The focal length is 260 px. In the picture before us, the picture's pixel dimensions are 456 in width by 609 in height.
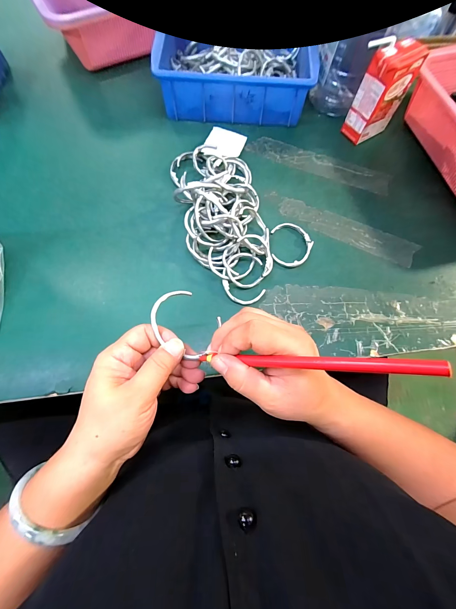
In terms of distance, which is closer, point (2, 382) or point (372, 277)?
point (2, 382)

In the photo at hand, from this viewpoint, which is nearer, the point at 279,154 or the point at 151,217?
the point at 151,217

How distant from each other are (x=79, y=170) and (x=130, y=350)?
334 millimetres

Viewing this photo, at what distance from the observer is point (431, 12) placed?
1.452 feet

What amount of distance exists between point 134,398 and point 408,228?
0.423 metres

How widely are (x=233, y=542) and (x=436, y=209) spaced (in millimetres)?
476

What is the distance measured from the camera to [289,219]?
0.374 m

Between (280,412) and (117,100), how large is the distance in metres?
0.557

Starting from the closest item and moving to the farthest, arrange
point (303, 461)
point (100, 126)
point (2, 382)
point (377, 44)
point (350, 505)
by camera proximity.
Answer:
1. point (350, 505)
2. point (303, 461)
3. point (2, 382)
4. point (377, 44)
5. point (100, 126)

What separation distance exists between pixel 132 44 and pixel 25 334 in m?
0.523

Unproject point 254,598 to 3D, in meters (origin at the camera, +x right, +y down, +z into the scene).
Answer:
(0.013, 0.144, 0.125)

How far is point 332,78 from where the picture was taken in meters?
0.410

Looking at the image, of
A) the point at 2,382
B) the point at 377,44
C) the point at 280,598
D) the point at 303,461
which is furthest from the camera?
the point at 377,44

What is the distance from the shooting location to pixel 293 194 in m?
0.388

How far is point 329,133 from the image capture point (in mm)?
433

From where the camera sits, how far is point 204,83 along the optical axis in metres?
0.377

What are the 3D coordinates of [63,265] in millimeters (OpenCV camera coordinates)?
(-219, -51, 339)

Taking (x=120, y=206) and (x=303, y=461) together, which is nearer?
(x=303, y=461)

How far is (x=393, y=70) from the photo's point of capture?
1.069 ft

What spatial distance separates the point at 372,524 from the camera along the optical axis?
0.152 metres

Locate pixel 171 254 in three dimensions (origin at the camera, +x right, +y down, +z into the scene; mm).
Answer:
(-78, -68, 351)

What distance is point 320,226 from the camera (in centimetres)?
37.1

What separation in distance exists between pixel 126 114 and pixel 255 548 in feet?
1.899
